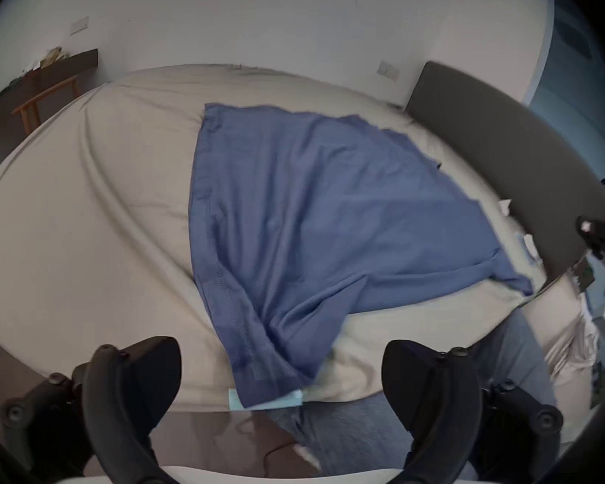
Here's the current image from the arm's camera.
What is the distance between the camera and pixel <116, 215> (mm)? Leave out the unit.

164

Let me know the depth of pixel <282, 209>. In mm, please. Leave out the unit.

233

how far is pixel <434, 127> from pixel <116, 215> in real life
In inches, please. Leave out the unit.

62.3

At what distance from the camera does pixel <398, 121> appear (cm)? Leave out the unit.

85.2

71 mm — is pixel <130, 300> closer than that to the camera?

Nope

